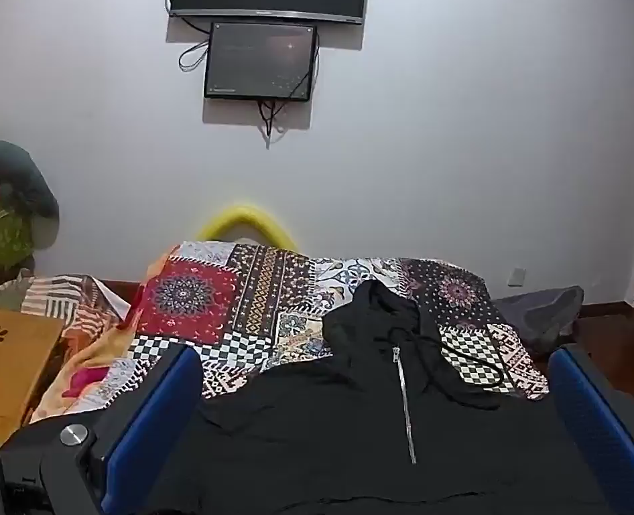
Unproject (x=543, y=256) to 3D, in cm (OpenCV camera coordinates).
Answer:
(109.2, 0.5, 178.6)

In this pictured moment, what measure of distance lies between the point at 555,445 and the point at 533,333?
1203 mm

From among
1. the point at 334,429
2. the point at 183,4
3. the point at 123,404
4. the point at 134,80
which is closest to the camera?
the point at 123,404

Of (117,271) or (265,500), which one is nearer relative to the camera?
(265,500)

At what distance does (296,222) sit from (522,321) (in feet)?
3.31

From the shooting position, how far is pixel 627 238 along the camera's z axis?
70.86 inches

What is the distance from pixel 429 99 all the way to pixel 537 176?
0.63m

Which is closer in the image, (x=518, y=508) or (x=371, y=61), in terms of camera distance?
(x=518, y=508)

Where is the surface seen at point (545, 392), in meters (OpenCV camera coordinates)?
(0.391, 0.244, 0.613)

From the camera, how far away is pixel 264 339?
0.71m

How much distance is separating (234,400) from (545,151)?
1.71 meters

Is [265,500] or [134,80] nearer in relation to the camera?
[265,500]

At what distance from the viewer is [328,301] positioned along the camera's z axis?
0.81m

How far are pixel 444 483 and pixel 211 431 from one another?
277 mm

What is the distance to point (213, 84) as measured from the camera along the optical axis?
1363 millimetres

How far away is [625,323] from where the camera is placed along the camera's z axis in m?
1.82

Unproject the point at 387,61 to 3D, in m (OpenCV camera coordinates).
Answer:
(0.254, -0.752, 1.439)

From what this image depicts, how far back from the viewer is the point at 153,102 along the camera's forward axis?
4.699 ft

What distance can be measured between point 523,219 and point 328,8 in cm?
124.9

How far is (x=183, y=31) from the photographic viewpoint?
1.34m

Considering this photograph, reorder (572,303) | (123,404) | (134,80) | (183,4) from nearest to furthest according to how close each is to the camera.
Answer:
(123,404), (183,4), (134,80), (572,303)

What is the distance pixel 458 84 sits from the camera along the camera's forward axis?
1483mm

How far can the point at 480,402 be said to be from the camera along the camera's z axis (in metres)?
0.56
